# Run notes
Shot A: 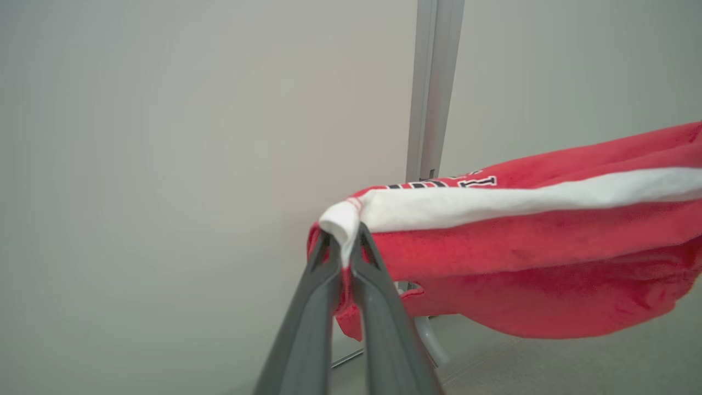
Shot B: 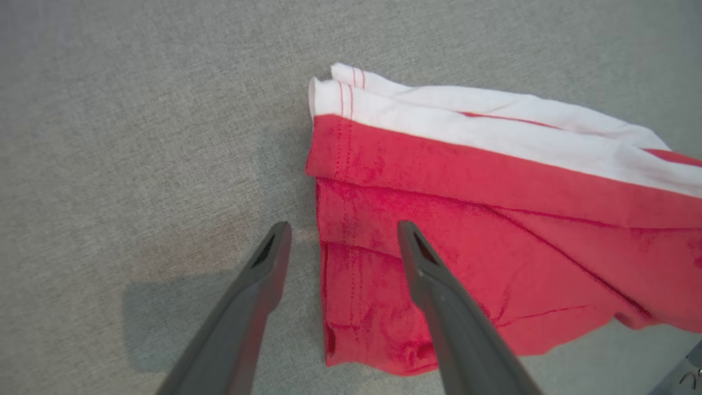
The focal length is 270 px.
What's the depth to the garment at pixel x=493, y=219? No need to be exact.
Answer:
16 cm.
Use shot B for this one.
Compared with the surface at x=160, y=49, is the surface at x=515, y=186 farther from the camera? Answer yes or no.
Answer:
Yes.
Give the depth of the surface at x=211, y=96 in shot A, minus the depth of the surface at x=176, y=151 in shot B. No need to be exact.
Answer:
12 cm.
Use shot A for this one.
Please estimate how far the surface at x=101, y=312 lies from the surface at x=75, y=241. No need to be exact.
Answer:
11 cm.
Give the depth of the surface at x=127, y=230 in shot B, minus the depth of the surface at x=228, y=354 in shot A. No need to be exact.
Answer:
-31 cm.
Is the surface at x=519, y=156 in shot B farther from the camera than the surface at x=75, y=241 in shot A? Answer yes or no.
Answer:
No.
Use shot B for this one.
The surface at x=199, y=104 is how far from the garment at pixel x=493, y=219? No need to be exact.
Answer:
17 cm.
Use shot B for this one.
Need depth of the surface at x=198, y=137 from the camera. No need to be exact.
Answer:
13 cm.
